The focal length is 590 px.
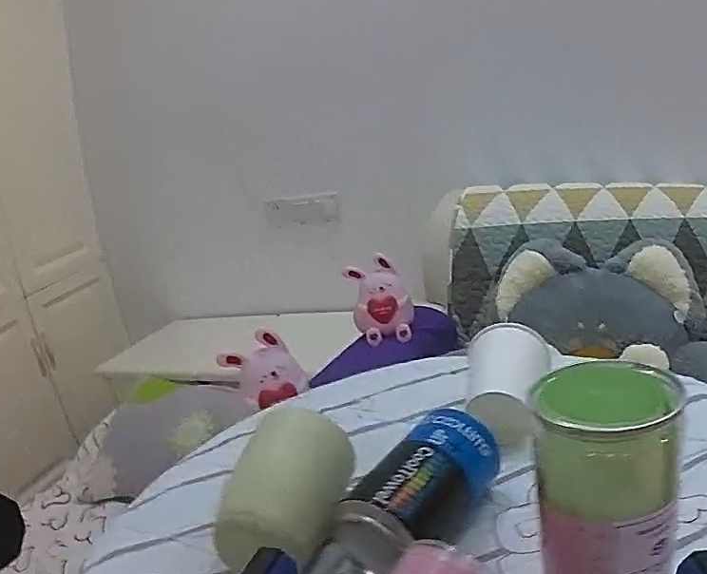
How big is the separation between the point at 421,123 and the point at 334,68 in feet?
0.906

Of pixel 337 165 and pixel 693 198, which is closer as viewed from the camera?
pixel 693 198

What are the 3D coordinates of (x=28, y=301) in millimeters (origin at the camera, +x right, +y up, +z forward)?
(-1136, 8, 1813)

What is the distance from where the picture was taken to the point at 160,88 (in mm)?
1737

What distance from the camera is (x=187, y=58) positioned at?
1.646 meters

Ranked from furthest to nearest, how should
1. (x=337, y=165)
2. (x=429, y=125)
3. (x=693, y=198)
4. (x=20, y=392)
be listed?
1. (x=20, y=392)
2. (x=337, y=165)
3. (x=429, y=125)
4. (x=693, y=198)

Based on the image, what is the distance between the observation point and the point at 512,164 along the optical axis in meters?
1.291

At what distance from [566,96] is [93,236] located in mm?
1697

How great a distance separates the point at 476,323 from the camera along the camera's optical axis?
3.765ft

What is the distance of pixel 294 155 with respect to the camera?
1575 millimetres

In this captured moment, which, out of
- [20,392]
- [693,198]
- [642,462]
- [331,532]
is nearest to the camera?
[642,462]

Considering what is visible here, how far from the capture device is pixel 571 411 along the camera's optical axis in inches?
9.13

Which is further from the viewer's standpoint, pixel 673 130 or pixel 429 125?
pixel 429 125

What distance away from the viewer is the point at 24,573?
3.411 ft

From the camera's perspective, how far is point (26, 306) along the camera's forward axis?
180.6 cm

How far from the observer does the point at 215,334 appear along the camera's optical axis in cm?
175.8

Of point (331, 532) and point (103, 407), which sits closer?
point (331, 532)

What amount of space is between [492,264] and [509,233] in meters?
0.074

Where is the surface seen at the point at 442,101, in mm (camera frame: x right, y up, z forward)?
(189, 442, 1327)

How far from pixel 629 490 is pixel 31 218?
2.094 m

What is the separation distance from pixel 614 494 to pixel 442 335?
934 millimetres

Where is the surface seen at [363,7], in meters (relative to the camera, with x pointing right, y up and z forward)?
(-0.009, 0.695, 1.340)

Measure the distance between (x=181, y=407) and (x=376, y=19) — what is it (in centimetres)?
101.5
